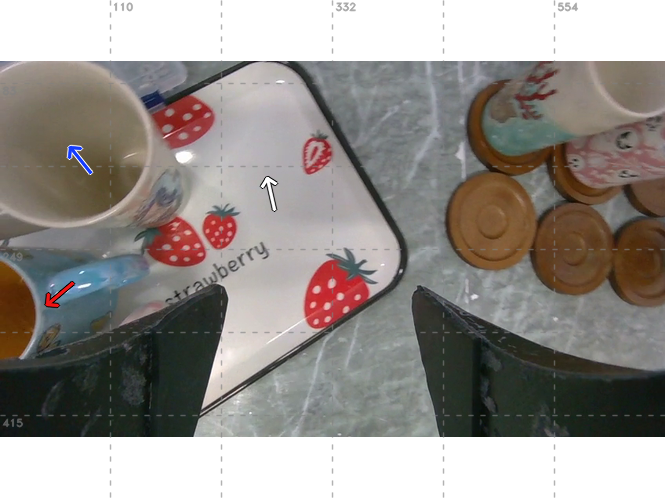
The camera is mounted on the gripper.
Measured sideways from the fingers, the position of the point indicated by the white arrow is 0.06 meters to the left.
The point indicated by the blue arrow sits 0.20 meters from the gripper's fingertips.
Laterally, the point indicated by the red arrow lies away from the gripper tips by 0.17 meters to the left.
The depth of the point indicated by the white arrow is 0.34 meters.
